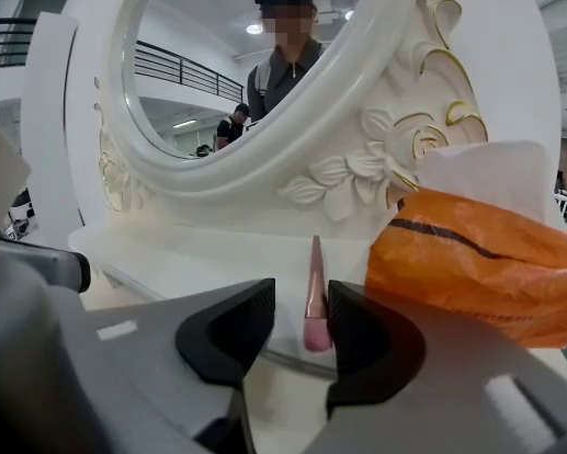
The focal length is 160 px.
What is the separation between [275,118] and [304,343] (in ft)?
0.549

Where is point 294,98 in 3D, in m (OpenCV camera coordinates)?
(0.007, -0.107, 0.114)

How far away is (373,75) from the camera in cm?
8.7

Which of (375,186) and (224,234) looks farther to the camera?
(224,234)

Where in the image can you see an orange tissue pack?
(480, 263)

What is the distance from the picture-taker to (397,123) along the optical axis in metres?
0.102

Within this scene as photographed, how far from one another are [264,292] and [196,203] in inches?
6.45

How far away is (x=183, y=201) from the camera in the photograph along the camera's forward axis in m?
0.208

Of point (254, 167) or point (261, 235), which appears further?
point (261, 235)

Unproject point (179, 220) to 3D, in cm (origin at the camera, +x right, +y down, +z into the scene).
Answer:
(-16.0, -0.6, 23.7)

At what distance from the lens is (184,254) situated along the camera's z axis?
184 mm

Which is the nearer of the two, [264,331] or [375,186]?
[264,331]

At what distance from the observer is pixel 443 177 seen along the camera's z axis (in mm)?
57

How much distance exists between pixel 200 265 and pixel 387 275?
0.544 feet

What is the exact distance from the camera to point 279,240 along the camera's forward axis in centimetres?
19.3

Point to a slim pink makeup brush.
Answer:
[315,303]

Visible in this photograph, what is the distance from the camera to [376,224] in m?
0.151

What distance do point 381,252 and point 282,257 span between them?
0.373 feet

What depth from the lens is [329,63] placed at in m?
0.092
